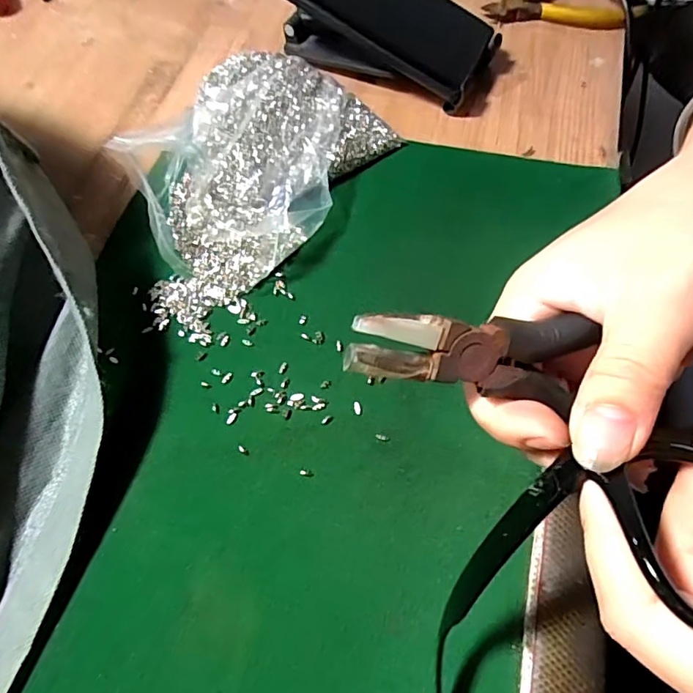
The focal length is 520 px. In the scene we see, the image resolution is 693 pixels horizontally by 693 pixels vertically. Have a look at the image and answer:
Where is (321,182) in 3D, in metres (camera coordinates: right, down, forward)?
(-0.016, -0.104, 0.332)

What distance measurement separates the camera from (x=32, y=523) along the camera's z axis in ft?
0.842

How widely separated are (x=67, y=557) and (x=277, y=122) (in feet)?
0.912

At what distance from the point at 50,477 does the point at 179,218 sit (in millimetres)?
170

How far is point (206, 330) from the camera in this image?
1.001 feet

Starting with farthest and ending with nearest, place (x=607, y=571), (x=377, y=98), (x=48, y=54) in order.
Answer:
1. (x=48, y=54)
2. (x=377, y=98)
3. (x=607, y=571)

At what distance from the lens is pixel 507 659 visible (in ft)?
0.733

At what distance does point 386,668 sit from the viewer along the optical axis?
225mm

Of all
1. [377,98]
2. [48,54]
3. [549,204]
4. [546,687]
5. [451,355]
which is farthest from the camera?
[48,54]

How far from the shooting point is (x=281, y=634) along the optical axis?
0.234 meters

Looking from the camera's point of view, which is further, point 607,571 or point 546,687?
point 546,687

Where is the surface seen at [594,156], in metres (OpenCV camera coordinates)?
(0.166, -0.127, 0.348)

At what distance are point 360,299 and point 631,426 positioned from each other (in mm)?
194

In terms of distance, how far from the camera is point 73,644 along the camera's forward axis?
23.7 centimetres

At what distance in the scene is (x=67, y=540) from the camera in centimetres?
24.7

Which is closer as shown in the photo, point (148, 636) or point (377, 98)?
point (148, 636)

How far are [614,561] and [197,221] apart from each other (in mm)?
296

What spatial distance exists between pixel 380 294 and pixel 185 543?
17.2cm

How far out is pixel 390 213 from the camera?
1.105ft

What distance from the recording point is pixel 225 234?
1.076ft

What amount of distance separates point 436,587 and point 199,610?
10.9 cm

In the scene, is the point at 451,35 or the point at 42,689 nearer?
the point at 42,689

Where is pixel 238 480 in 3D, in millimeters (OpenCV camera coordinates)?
(-55, 68, 265)
